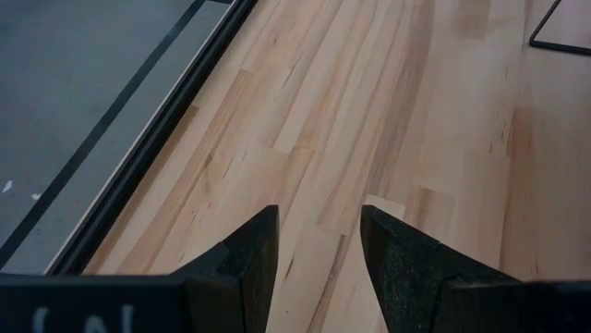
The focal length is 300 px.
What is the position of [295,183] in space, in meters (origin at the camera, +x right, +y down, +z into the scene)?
(-0.003, 0.016, 0.334)

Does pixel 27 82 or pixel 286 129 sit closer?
pixel 286 129

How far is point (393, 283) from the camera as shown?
0.263ft

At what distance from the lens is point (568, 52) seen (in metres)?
0.38

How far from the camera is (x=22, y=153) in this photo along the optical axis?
145.0 cm

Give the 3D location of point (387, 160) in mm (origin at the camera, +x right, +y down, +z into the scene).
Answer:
(101, -10, 336)

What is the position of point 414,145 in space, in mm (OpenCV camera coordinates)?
(133, -27, 341)

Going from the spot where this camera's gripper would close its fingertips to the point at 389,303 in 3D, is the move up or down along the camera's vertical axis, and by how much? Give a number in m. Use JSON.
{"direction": "down", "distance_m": 0.019}

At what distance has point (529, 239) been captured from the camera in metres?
0.29

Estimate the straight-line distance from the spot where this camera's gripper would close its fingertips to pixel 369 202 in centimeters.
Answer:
21.8

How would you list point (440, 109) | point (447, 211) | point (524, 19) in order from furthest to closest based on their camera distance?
point (524, 19), point (440, 109), point (447, 211)

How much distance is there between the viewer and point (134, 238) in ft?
1.06

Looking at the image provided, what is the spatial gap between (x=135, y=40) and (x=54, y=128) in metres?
0.67

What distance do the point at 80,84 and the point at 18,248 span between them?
0.89 meters

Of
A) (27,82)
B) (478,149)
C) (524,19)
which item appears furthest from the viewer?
(27,82)

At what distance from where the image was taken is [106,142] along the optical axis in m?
1.44

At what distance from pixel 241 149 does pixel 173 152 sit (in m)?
0.09

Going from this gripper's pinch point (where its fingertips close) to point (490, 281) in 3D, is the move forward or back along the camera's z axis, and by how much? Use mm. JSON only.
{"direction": "back", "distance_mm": 52}

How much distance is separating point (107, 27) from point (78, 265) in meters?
2.04

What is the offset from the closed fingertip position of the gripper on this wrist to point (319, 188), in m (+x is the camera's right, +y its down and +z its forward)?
(0.013, 0.001, 0.219)

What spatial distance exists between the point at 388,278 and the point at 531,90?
0.40 metres

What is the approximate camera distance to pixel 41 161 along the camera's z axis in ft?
4.64

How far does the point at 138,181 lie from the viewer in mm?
353

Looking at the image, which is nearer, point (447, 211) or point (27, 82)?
point (447, 211)

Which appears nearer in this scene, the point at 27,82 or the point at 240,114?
the point at 240,114

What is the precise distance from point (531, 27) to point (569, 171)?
0.22 metres

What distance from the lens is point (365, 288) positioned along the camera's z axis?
28.1 centimetres
